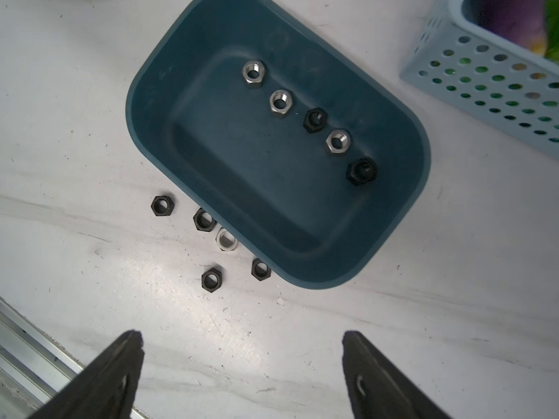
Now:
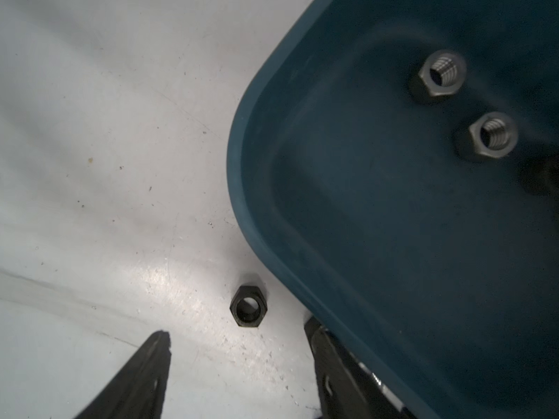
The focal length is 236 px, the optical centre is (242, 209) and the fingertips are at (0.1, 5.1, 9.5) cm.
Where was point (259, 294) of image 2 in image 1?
[169, 200]
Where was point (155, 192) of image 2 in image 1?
[109, 147]
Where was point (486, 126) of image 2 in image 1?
[276, 97]
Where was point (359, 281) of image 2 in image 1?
[224, 188]
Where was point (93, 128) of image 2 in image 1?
[72, 113]
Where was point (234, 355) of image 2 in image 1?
[157, 238]
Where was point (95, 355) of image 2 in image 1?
[76, 246]
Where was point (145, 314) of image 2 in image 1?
[105, 218]
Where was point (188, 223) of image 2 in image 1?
[129, 163]
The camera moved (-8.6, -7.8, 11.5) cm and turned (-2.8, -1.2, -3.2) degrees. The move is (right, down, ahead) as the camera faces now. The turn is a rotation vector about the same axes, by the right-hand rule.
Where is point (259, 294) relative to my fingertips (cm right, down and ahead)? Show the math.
Same point in image 1: (169, 200)
Lens distortion: small
Without the rotation = (169, 200) rotated by (2.8, 1.2, 3.2) degrees = (175, 185)
Parallax in y = 185 - 294 = -109 px
Pixels from centre = 185 - 209 = -24 px
Depth = (focal length · move down - pixels from centre · move ahead) / parallax = (236 · (-7.8) - (-24) · 11.5) / (-109) = (-1840.8 - (-276)) / (-109) = -1564.8 / (-109) = 14.4 cm
Right of the camera ≈ 1.0 cm
Down from the camera ≈ 4.8 cm
Offset = (right, down, depth) - fingertips = (1.0, 4.8, 14.4) - (0.1, 5.1, 9.5) = (0.9, -0.3, 4.9) cm
Would closing now pinch that exact spot? no
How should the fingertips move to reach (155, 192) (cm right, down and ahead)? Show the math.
Same point in image 1: (109, 147)
Lens distortion: small, but non-square pixels can throw off triangulation
Depth by eye ≈ 15.7 cm
Right of the camera = (x - centre x) · depth / focal length = (155 - 242) · 15.7 / 236 = -5.8 cm
Down from the camera = (y - centre y) · depth / focal length = (192 - 209) · 15.7 / 236 = -1.1 cm
Offset = (right, down, depth) - fingertips = (-5.8, -1.1, 15.7) - (0.1, 5.1, 9.5) = (-5.9, -6.2, 6.2) cm
Would closing now pinch that exact spot? no
